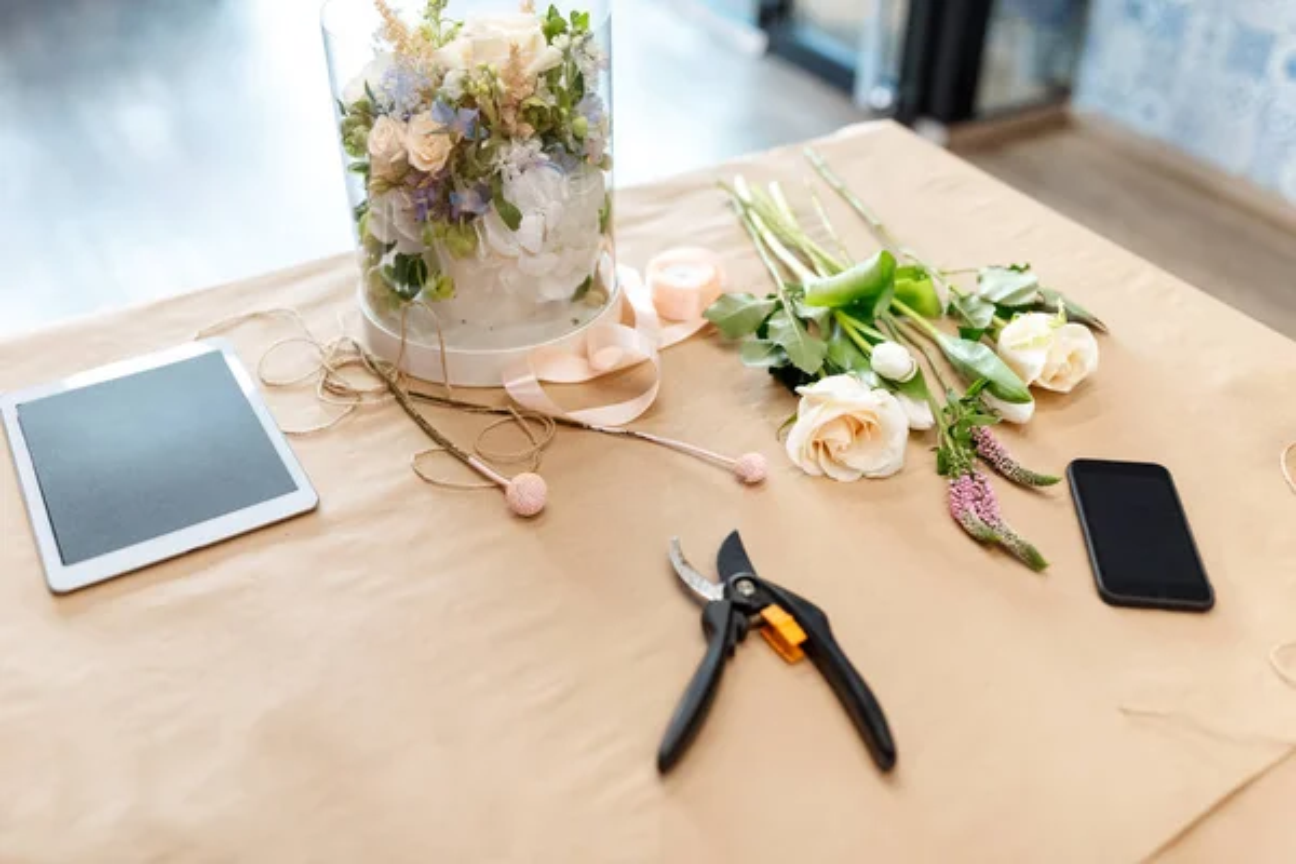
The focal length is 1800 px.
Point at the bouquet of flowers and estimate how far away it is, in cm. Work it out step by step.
Location: (897, 355)
Edges: (729, 195), (1057, 480)
Size in pixels = sqrt((1057 - 729)^2 + (480 - 195)^2) = 435 px
True size ≈ 34.8 cm
Depth = focal length * true size / size in pixels = 1800 * 34.8 / 435 = 144.0 cm
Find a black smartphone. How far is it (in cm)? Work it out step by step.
Location: (1139, 536)
Edges: (1091, 461), (1184, 610)
Size in pixels = sqrt((1184 - 1091)^2 + (610 - 461)^2) = 176 px
True size ≈ 12.7 cm
Depth = focal length * true size / size in pixels = 1800 * 12.7 / 176 = 129.9 cm
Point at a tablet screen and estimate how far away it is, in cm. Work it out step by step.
Location: (147, 456)
Edges: (37, 476), (266, 435)
Size in pixels = sqrt((266 - 37)^2 + (476 - 435)^2) = 233 px
True size ≈ 17.4 cm
Depth = focal length * true size / size in pixels = 1800 * 17.4 / 233 = 134.4 cm
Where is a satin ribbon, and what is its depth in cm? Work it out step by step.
Location: (623, 340)
Edges: (528, 409), (718, 264)
Size in pixels = sqrt((718 - 528)^2 + (409 - 264)^2) = 239 px
True size ≈ 19.2 cm
Depth = focal length * true size / size in pixels = 1800 * 19.2 / 239 = 144.6 cm
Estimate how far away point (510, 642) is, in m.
1.225
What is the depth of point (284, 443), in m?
1.370
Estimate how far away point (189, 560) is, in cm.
127.4
